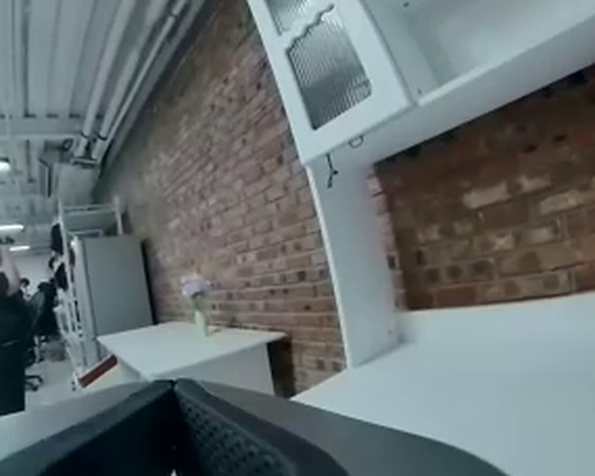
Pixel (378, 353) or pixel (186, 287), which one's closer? Between pixel (186, 287) and pixel (378, 353), the lens is nearest to pixel (378, 353).
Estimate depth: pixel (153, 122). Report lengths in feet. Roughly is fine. Pixel (153, 122) has a depth from the camera of 7 feet.
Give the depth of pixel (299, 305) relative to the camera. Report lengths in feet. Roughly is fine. Judging by eye, pixel (299, 305) is 4 feet from the camera.
